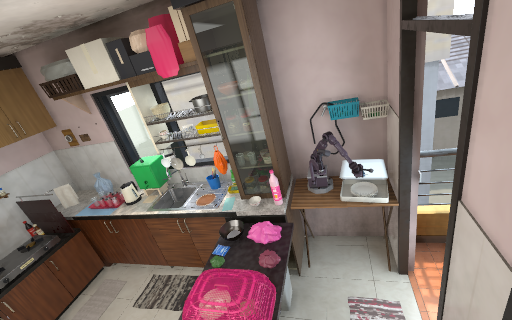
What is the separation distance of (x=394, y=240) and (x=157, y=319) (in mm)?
2387

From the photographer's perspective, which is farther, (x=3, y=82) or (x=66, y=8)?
(x=3, y=82)

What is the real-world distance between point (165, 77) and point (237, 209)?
1.277 meters

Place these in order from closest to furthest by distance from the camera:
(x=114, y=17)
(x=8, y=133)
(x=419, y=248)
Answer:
(x=114, y=17) → (x=419, y=248) → (x=8, y=133)

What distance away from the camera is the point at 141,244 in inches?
111.70

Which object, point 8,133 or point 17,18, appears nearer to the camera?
point 17,18

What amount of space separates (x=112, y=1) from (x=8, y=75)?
5.879 ft

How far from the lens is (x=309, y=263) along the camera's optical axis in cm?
250.5

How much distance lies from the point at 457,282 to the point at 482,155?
58.1 cm

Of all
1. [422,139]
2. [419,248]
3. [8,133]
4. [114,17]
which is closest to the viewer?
[114,17]

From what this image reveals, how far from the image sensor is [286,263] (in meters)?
1.733

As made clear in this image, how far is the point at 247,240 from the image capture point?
2023 mm

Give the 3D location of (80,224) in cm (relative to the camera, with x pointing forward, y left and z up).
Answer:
(295.0, 208.4, -76.6)

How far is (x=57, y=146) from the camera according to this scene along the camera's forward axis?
10.640ft

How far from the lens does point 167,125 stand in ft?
8.811

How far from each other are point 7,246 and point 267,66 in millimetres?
3412

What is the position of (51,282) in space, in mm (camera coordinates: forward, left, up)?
(2613, 2151, -1289)

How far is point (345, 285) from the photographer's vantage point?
2.268m

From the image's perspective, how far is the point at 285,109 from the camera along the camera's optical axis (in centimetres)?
226.1

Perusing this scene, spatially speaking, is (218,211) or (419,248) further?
(419,248)

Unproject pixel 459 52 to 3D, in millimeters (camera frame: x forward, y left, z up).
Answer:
(14756, -12090, 6387)

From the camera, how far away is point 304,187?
94.26 inches

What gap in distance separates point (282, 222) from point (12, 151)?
10.544ft
